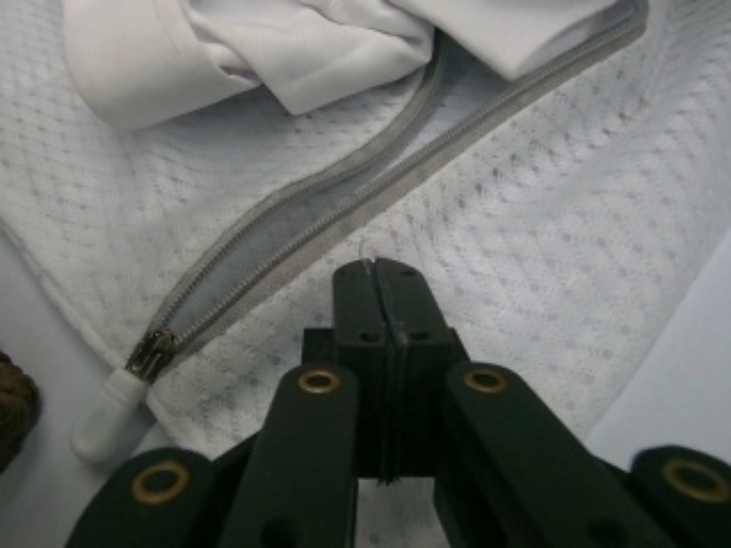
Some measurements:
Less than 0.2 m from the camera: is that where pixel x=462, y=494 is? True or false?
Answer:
True.
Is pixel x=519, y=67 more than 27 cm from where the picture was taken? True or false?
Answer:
False.
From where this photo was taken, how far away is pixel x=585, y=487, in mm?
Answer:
53 mm.
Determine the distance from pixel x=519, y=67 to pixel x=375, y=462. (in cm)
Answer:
10.4 cm.
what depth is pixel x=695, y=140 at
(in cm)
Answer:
13.0 cm.
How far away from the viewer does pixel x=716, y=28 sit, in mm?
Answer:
147 mm.
